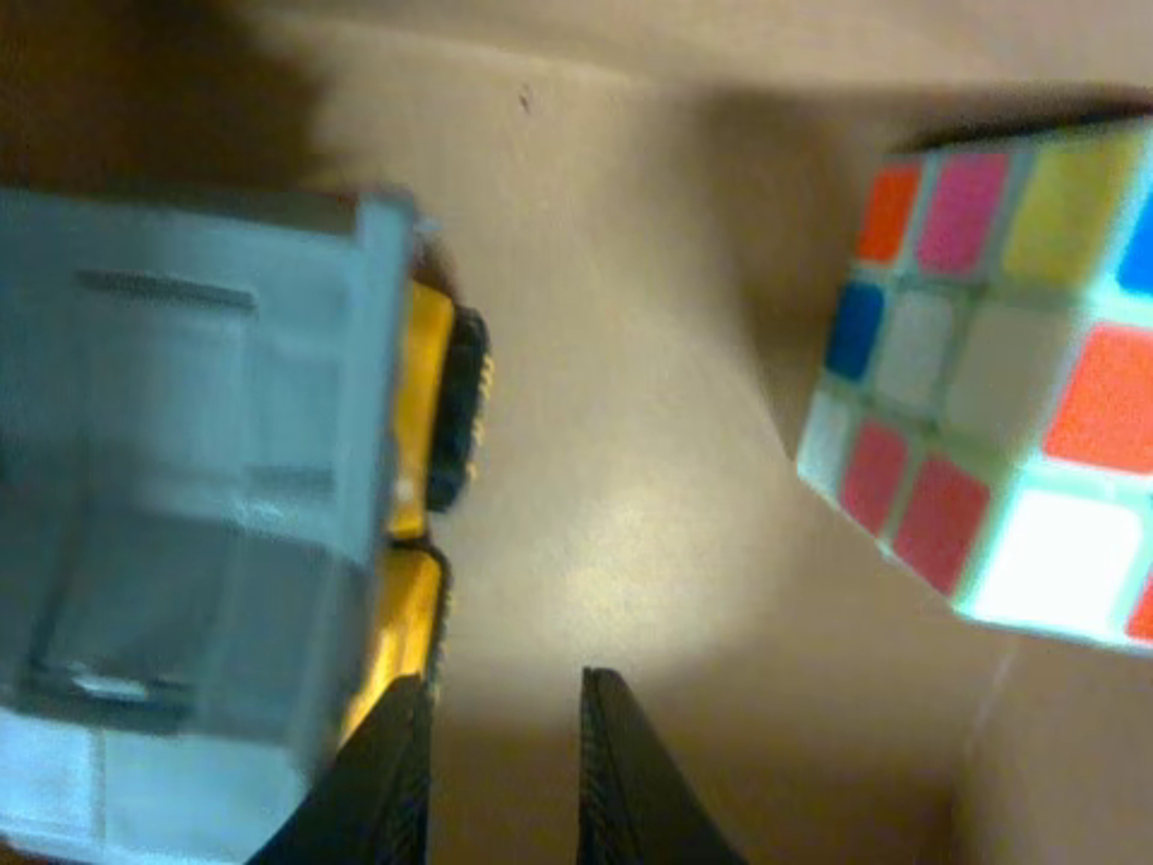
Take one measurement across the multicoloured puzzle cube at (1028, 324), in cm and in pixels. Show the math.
True size ≈ 5.8 cm
Endpoints: (1028, 138), (1028, 628)
Size in pixels = 628 - 138 = 490 px
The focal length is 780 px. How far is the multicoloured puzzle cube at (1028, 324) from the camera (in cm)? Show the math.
Distance from the camera = focal length · true size / size in pixels = 780 · 5.8 / 490 = 9.2 cm
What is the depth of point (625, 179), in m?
0.133
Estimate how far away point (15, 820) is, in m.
0.082
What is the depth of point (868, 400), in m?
0.122
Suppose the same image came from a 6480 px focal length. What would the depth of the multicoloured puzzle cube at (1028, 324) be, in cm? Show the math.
Distance from the camera = focal length · true size / size in pixels = 6480 · 5.8 / 490 = 76.7 cm
